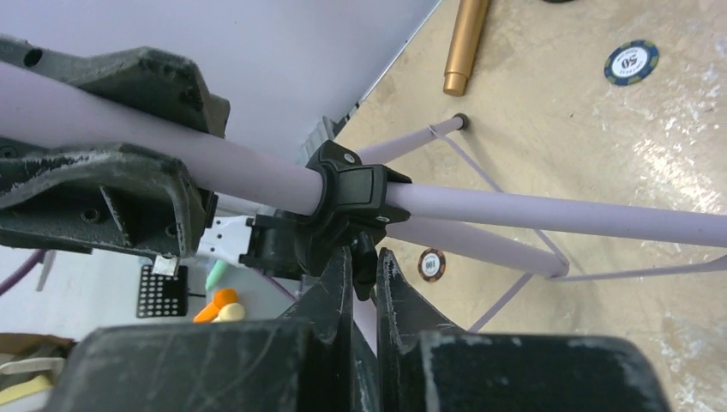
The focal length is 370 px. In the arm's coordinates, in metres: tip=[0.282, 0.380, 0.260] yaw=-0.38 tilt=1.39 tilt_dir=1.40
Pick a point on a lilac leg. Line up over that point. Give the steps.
Lilac leg: at (54, 116)
Where the gripper would land: (596, 338)
Offset right in the image ≈ -0.009 m
Offset up in the image ≈ 0.025 m
Image right, in the arm's axes = (cos(yaw), sin(yaw)) = (cos(-0.38), sin(-0.38)) = (0.929, -0.371)
Image up, in the arm's axes = (-sin(yaw), cos(yaw)) = (0.371, 0.929)
Move = offset right × image right + offset up × image up = -0.009 × (0.929, -0.371) + 0.025 × (0.371, 0.929) = (0.001, 0.027) m
Target = tip + move = (0.282, 0.380) + (0.001, 0.027) = (0.283, 0.407) m
Length of the move = √(0.001² + 0.027²) = 0.027 m
Lined up before the move (within 0.02 m)? 0.027 ≥ 0.02, so no
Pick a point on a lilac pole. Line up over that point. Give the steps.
Lilac pole: at (435, 202)
Where the gripper would land: (596, 338)
Offset right in the image ≈ 0.030 m (measured in the arm's xy plane; from this camera angle, the point appears left of the landing spot)
Offset up in the image ≈ 0.025 m
Image right, in the arm's axes = (cos(yaw), sin(yaw)) = (cos(-0.38), sin(-0.38)) = (0.929, -0.371)
Image up, in the arm's axes = (-sin(yaw), cos(yaw)) = (0.371, 0.929)
Move = offset right × image right + offset up × image up = 0.030 × (0.929, -0.371) + 0.025 × (0.371, 0.929) = (0.037, 0.012) m
Target = tip + move = (0.282, 0.380) + (0.037, 0.012) = (0.319, 0.392) m
Length of the move = √(0.037² + 0.012²) = 0.039 m
Lined up before the move (within 0.02 m)? 0.039 ≥ 0.02, so no
